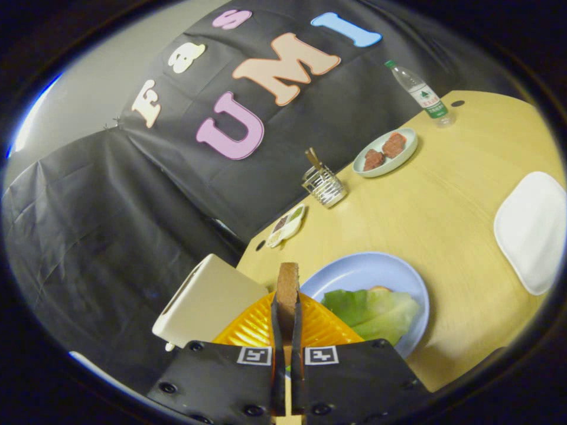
(1) Along the viewing direction, how far away is the spot at pixel (236, 218) (millimeters)?
Solution: 1084 mm
(2) Can you tell me whether the spot at pixel (272, 107) or the spot at pixel (431, 216) is closer to the camera?
Solution: the spot at pixel (431, 216)
(3) What distance separates the spot at pixel (220, 162) from the camera (millimeters)?
Solution: 924 mm
(4) So how much further back is the spot at pixel (136, 275) than the spot at pixel (254, 321), then (millimeters)?
Solution: 536 mm
(5) does the spot at pixel (252, 224) sit further than 670 mm away from the lens
Solution: yep
